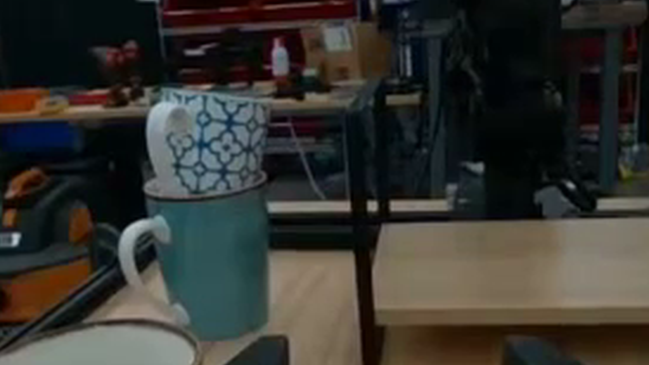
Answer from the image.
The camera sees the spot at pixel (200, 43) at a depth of 404 centimeters.
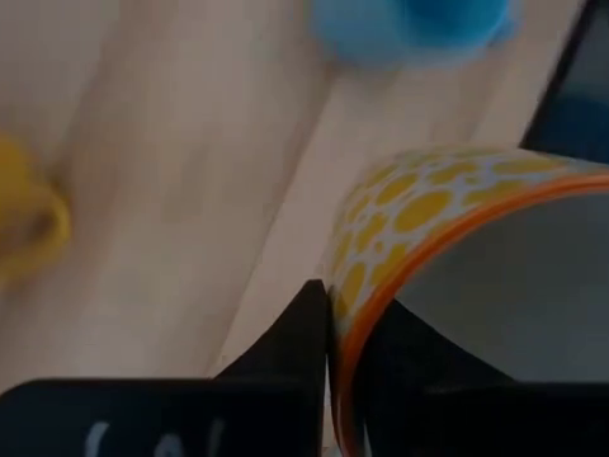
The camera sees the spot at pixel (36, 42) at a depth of 22 centimeters.
